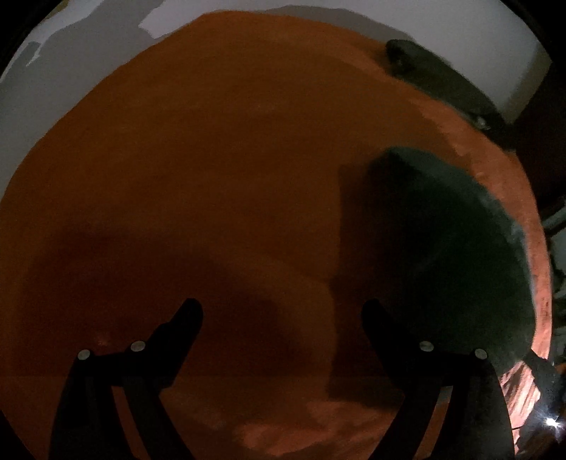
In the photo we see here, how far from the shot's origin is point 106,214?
179 millimetres

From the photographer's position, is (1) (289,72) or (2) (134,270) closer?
(2) (134,270)

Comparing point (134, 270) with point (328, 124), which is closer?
point (134, 270)

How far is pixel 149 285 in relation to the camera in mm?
159

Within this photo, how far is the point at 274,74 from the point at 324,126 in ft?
0.539

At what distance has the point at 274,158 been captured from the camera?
0.732ft

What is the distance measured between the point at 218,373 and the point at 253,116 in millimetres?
285

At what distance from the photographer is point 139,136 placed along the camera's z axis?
0.734 ft

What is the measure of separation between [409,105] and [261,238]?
0.420 m

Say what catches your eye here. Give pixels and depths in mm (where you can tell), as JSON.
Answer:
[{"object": "orange blanket", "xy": [212, 159], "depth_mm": 215}, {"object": "folded dark grey-green garment", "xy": [442, 247]}]

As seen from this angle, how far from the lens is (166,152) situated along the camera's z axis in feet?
0.706

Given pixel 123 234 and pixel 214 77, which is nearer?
pixel 123 234

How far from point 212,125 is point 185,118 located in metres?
0.047

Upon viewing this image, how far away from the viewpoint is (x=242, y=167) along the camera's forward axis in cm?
21.4

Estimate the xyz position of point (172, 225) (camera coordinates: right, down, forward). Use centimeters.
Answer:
(-10.1, -1.2, 18.3)

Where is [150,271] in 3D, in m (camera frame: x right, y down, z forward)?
(-0.114, 0.029, 0.164)

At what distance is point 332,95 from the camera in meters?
0.295

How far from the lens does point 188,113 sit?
246 millimetres
